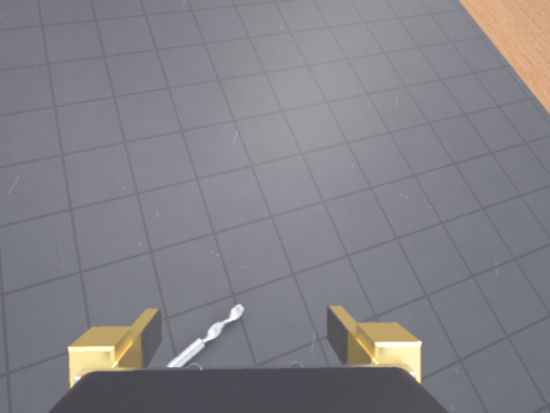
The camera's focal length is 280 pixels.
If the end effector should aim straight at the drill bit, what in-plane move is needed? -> The sideways and vertical offset from the gripper's axis to the drill bit is 3 cm left and 4 cm down.
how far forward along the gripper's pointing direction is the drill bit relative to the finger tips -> Looking down the gripper's axis, the fingertips are behind the drill bit by 6 cm.
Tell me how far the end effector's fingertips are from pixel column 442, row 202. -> Right now, pixel column 442, row 202 is 26 cm from the gripper tips.
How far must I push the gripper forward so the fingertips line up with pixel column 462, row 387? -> Along where the gripper points, the separation between its tips and pixel column 462, row 387 is 8 cm.
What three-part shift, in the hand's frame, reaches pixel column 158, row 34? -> The move that takes the tool tip to pixel column 158, row 34, in its own frame, is 10 cm left, 26 cm up and 18 cm forward.
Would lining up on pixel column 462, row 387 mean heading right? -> Yes.
